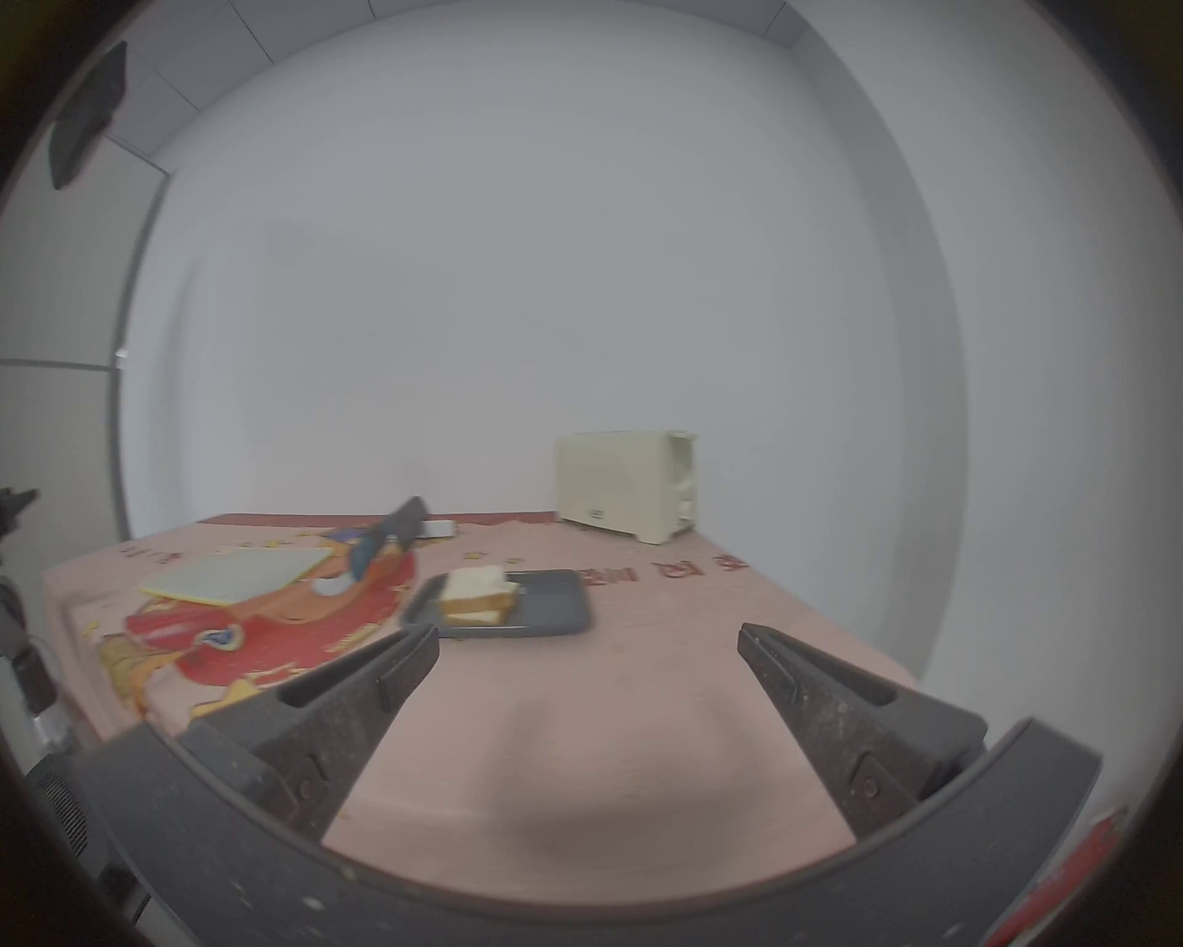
- To pick up the toaster, how wide is it across, in meters? Format: JSON
- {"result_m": 0.150}
- The length of the toaster is what, in meters? Format: JSON
- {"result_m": 0.228}
- Of the bread at (x=478, y=587) and the toaster, which sits deeper in the scene? Format: JSON
- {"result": "toaster"}
